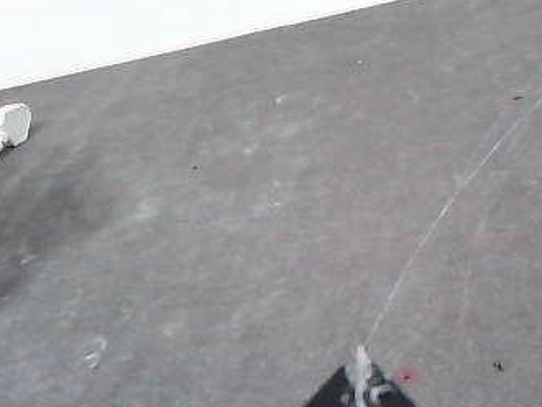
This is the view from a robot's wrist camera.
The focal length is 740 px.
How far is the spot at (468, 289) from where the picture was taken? 0.333 metres
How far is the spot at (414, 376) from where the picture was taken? 0.296 metres
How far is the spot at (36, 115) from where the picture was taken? 0.721 metres
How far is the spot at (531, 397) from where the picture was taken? 0.268 metres
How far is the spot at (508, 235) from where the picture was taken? 0.359 metres
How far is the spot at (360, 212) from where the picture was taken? 0.417 metres
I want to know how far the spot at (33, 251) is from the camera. 0.485 metres
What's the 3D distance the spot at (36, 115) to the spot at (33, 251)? 0.269 metres
